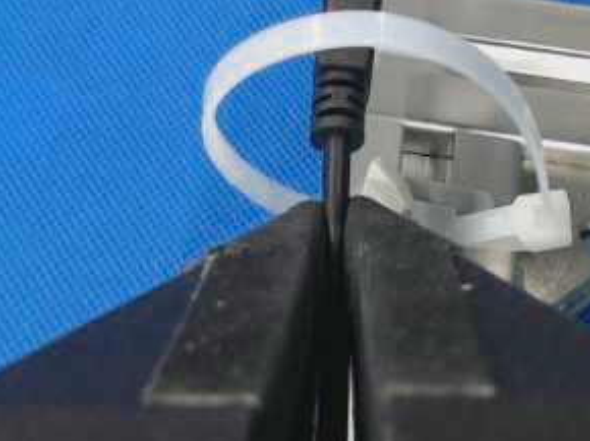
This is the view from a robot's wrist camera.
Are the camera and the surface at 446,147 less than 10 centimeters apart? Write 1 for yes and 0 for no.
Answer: 0
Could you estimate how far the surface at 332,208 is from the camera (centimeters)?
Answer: 14.2
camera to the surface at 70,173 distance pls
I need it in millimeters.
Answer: 222
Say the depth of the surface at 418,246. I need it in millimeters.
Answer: 133
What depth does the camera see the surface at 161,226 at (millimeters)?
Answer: 218
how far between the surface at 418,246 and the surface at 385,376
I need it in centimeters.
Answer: 3.2
